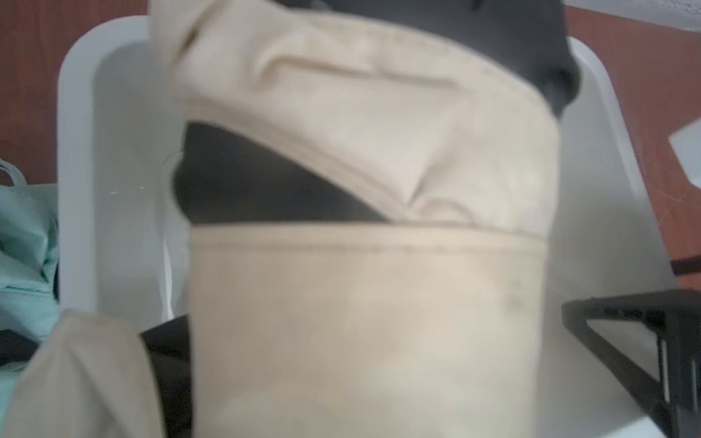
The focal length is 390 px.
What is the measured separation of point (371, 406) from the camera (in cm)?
6.3

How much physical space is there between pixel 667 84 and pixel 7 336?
0.673 metres

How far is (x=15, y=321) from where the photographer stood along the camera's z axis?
0.708 feet

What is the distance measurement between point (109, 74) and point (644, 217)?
0.922 ft

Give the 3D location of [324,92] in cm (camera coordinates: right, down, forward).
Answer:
(-0.4, -1.7, 5.4)

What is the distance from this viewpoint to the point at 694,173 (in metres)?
0.169

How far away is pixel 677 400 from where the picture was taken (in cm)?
17.4

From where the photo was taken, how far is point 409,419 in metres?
0.063

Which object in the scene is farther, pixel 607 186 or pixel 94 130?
pixel 607 186

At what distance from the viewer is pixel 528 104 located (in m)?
0.059

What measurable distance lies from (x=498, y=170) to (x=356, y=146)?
0.072 ft

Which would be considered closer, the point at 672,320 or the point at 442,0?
the point at 442,0

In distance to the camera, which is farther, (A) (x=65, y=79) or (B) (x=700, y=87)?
(B) (x=700, y=87)

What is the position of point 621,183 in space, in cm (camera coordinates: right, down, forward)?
(16.5, -2.0, 22.4)

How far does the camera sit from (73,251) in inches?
5.72

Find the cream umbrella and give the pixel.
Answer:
[369,310]

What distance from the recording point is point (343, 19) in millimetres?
55
